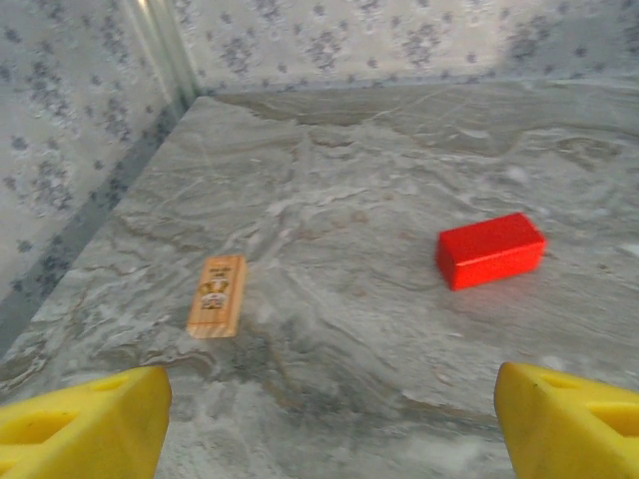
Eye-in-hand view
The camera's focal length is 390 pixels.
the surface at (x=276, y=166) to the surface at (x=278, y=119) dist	9.0 cm.
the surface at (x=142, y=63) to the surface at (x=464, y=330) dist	47.6 cm.
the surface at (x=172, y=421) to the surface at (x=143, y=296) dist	10.4 cm.
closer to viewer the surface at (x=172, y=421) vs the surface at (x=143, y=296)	The surface at (x=172, y=421).
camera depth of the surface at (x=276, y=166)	38.6 cm.
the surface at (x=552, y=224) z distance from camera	28.8 cm.
